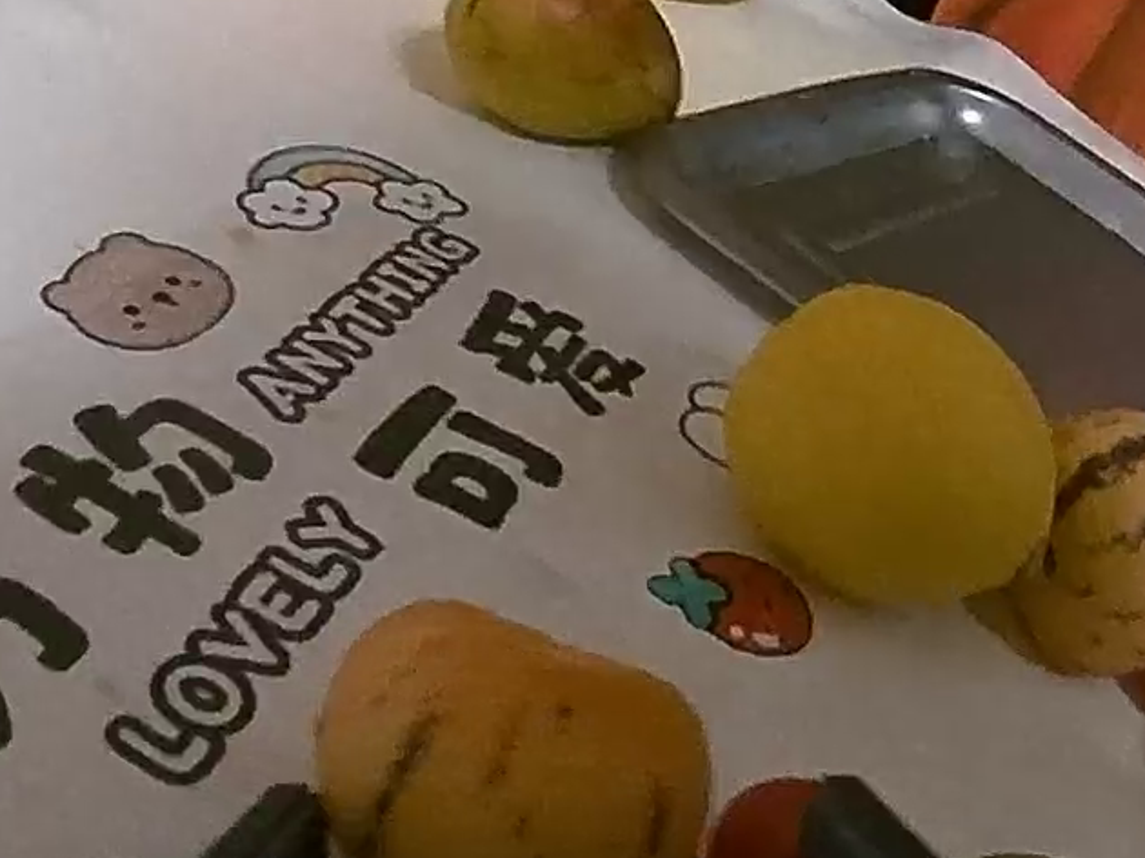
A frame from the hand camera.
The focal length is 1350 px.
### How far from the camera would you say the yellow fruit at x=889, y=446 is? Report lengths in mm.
229 mm

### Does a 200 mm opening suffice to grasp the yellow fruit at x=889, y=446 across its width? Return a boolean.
true

